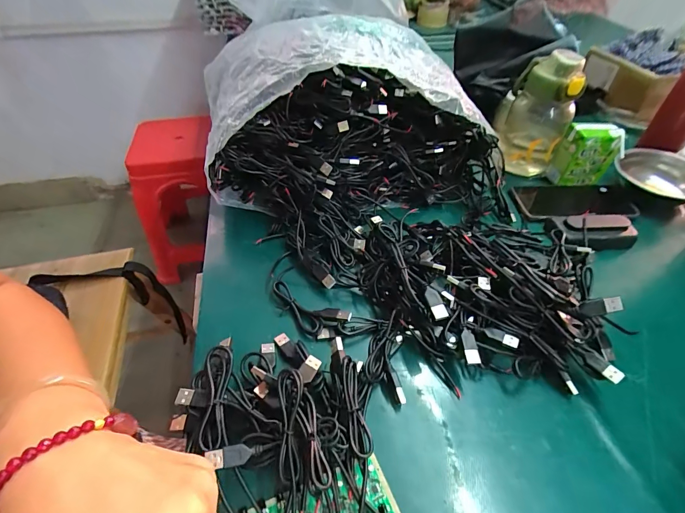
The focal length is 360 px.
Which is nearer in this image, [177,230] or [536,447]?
[536,447]

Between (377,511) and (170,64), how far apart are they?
1.34m

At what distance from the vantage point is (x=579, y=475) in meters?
0.29

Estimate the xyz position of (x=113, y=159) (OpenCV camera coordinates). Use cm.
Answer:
(-94.1, -39.8, 147.0)

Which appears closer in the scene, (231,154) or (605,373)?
(605,373)

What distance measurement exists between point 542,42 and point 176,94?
3.575ft

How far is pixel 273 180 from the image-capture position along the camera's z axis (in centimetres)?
44.6

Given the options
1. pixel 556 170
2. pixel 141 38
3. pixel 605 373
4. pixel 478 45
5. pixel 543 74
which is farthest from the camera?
pixel 141 38

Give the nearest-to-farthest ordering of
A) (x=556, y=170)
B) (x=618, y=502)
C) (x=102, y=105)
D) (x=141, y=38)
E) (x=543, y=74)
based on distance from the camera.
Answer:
(x=618, y=502), (x=543, y=74), (x=556, y=170), (x=141, y=38), (x=102, y=105)

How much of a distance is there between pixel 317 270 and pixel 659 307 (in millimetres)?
405

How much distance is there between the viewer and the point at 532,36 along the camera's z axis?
0.69 metres

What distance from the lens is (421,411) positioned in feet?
1.06

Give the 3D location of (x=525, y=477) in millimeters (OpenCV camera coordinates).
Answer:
(147, 178, 287)

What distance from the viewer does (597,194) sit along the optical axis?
57.6 cm

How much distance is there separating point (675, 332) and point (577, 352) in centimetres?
16.1

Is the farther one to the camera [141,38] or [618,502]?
[141,38]

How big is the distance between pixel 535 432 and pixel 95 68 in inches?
64.02

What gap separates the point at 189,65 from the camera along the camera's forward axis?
1110 mm

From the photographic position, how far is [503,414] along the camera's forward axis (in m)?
0.33

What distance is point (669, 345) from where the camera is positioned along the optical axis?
0.39 metres

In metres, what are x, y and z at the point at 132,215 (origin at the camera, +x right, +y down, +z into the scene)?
(-0.942, -0.183, 1.604)

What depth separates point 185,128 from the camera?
3.863 feet

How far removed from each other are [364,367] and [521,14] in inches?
27.24
